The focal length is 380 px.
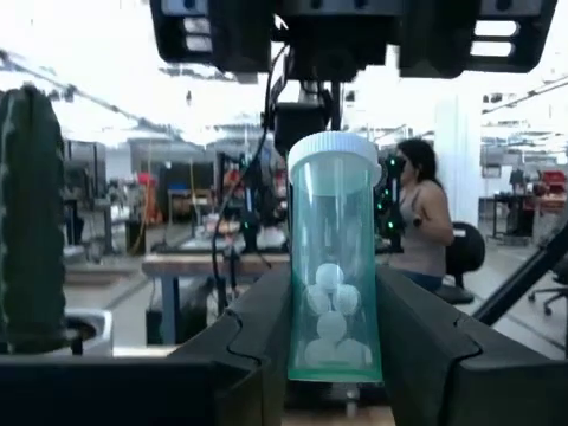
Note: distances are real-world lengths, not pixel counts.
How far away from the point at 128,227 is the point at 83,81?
1904 mm

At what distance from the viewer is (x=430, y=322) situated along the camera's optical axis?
2.75 inches

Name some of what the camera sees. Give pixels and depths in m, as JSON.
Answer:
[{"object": "green bottle", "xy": [333, 260], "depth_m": 0.098}]

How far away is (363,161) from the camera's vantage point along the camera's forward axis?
10.6cm

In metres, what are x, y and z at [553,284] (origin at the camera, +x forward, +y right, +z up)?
(3.435, 2.519, -0.671)

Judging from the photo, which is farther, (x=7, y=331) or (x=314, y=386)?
(x=314, y=386)

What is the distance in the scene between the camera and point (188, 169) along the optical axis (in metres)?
5.125

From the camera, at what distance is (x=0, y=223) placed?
309mm

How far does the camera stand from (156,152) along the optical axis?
510.7 cm

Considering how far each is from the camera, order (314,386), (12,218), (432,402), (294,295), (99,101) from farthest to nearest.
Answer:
(99,101) > (314,386) > (12,218) > (294,295) > (432,402)

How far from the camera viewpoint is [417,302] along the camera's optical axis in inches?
3.11

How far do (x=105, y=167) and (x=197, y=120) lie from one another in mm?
1375

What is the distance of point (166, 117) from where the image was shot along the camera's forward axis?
16.287ft

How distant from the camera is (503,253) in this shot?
5.037 m

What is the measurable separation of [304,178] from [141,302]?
150.85 inches

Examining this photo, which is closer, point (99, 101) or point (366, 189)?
point (366, 189)

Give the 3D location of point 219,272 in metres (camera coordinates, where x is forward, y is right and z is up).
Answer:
(1.531, -0.253, -0.237)

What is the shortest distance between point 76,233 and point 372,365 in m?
5.839
